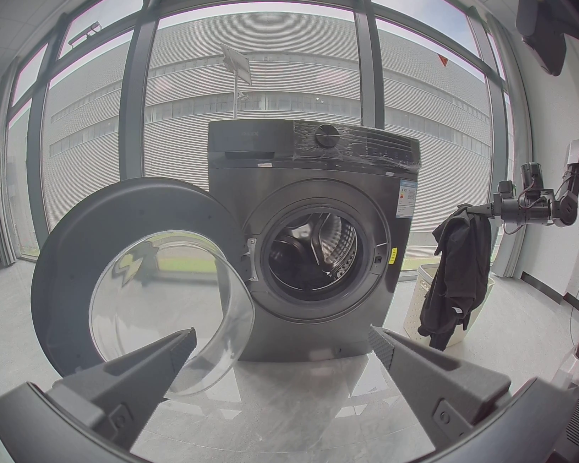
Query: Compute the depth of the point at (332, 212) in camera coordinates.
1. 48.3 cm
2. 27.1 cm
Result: 1.
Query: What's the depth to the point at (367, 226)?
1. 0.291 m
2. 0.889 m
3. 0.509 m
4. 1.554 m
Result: 3.
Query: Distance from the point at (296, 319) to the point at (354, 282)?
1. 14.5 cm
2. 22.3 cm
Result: 2.
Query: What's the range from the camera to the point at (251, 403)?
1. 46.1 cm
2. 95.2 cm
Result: 1.
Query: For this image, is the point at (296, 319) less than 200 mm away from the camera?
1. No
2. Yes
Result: 1.
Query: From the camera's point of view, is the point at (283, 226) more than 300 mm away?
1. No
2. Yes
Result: 2.
